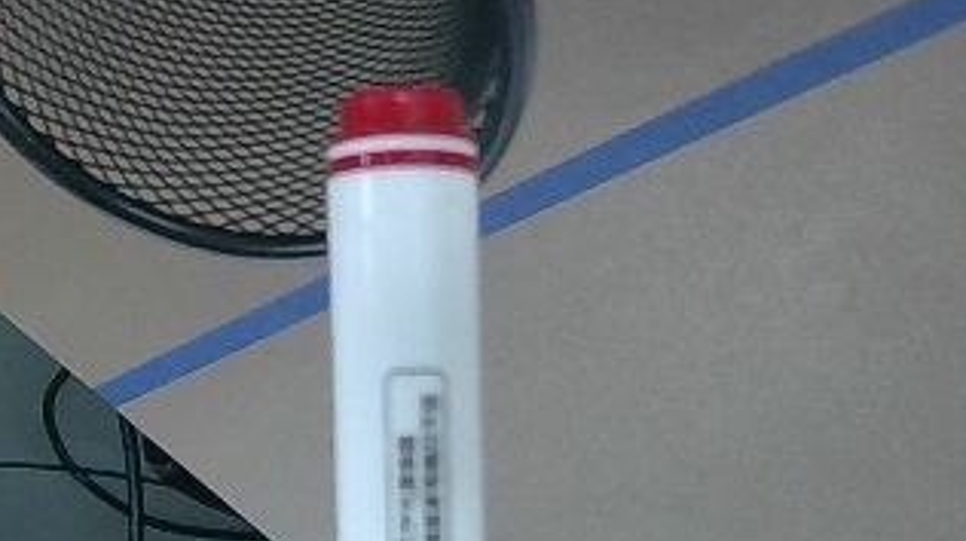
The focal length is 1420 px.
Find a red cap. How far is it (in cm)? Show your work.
Location: (389, 108)
Endpoints: (343, 113), (463, 113)
Size in pixels = 463 − 343 = 120 px
Actual size ≈ 1.1 cm
Depth = focal length × actual size / size in pixels = 1420 × 1.1 / 120 = 13.0 cm
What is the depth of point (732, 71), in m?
0.307
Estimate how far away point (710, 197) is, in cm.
33.3
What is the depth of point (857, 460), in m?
0.388
